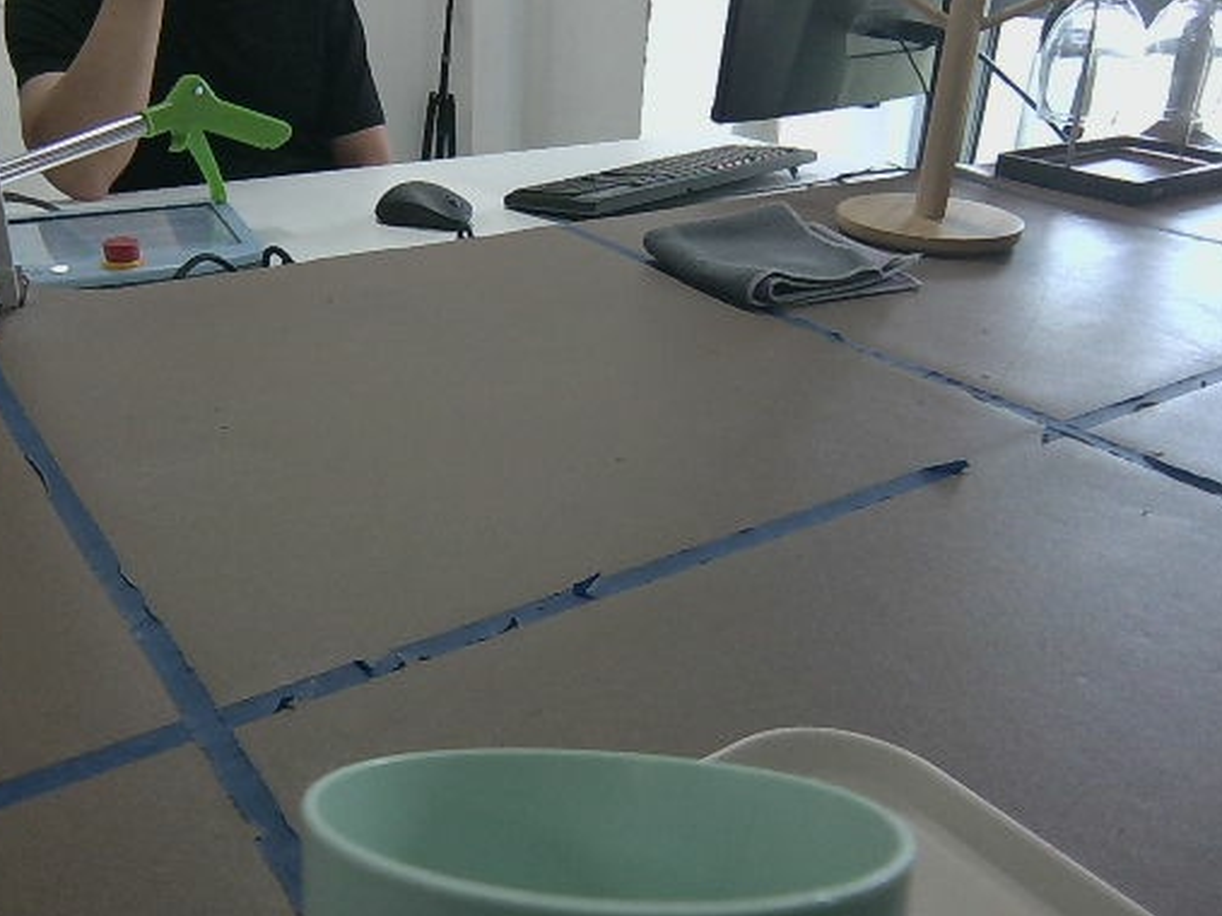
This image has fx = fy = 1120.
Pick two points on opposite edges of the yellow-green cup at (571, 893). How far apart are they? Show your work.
Actual size ≈ 6.8 cm
Endpoints: (307, 893), (905, 893)
Size in pixels = 905 − 307 = 598 px
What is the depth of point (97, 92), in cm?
125.4
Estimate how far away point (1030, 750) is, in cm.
30.7
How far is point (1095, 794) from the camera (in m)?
0.292
